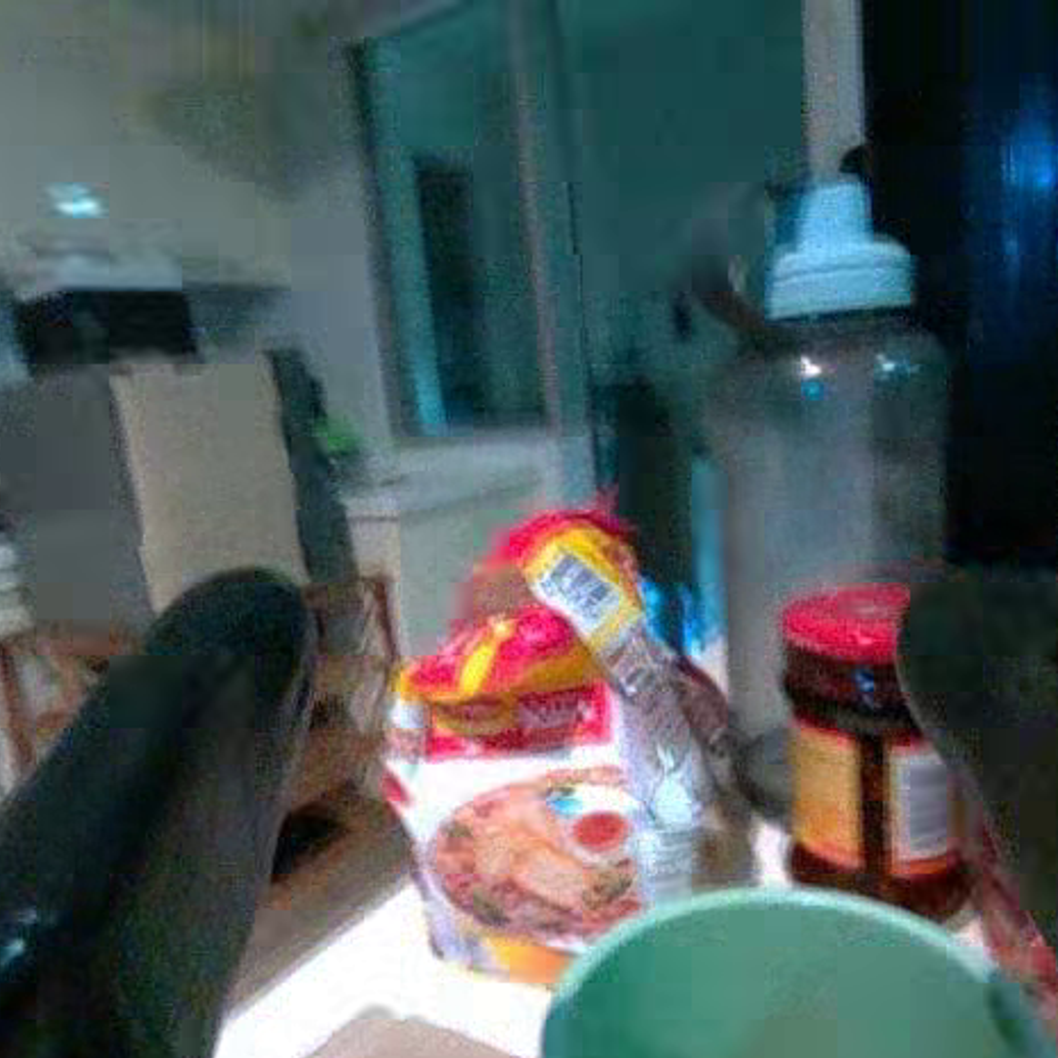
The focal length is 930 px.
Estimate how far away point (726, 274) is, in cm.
34.3
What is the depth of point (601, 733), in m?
0.299
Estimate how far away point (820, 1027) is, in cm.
18.5
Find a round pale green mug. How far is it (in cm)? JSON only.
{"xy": [788, 1004], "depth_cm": 18.9}
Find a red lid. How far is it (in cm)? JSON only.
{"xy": [849, 620], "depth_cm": 30.1}
